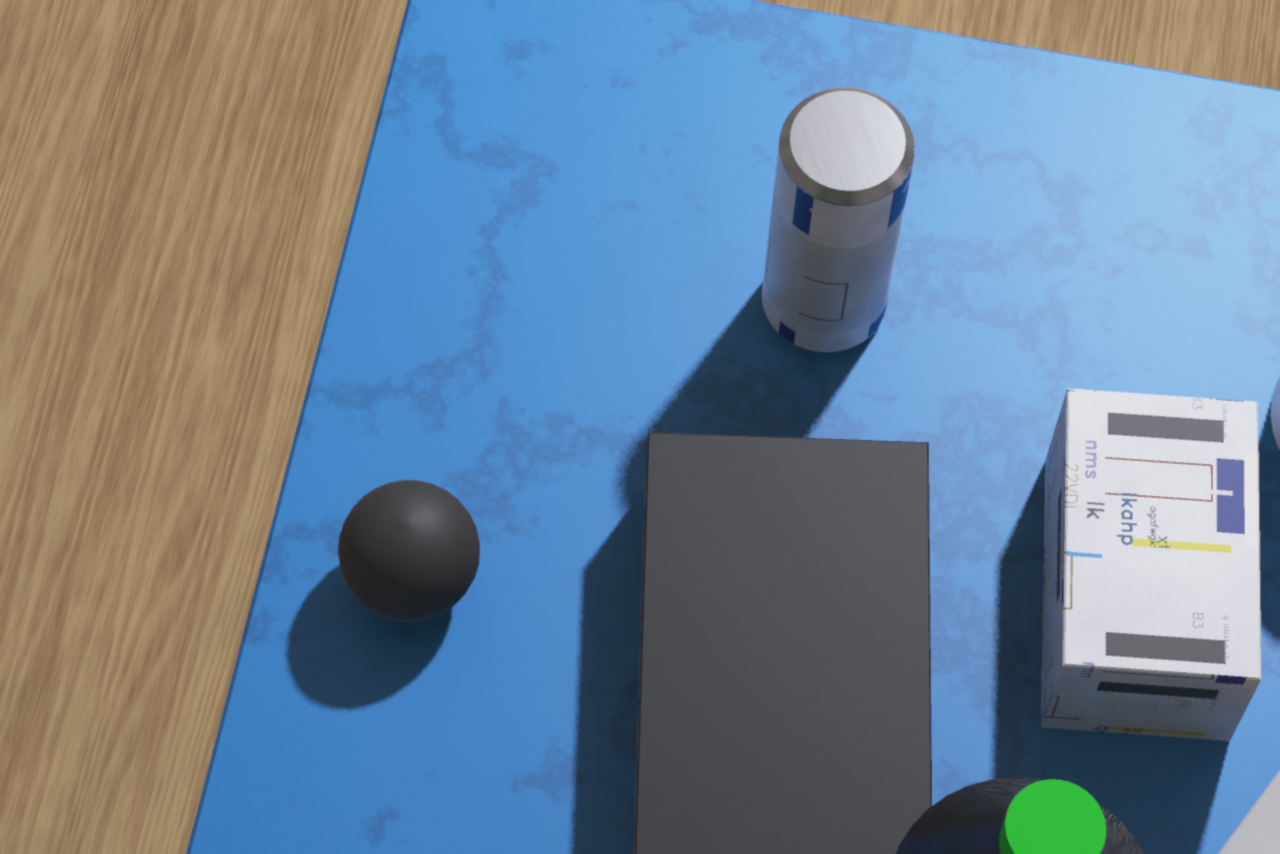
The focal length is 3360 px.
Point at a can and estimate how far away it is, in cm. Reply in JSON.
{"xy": [836, 218], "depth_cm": 130.6}
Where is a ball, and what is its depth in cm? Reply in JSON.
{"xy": [408, 550], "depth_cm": 131.1}
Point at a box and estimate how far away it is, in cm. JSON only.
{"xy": [1151, 565], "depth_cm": 130.1}
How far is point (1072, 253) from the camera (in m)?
1.437
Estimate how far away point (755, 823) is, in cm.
126.6
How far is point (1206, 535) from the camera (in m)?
1.307
